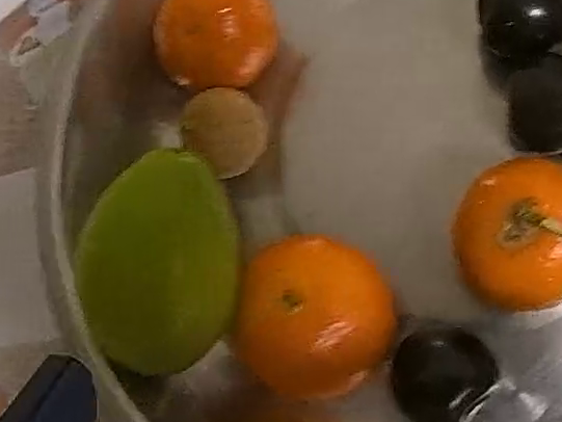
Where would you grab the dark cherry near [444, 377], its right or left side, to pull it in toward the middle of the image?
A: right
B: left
B
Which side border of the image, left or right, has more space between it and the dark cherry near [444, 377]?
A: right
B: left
B
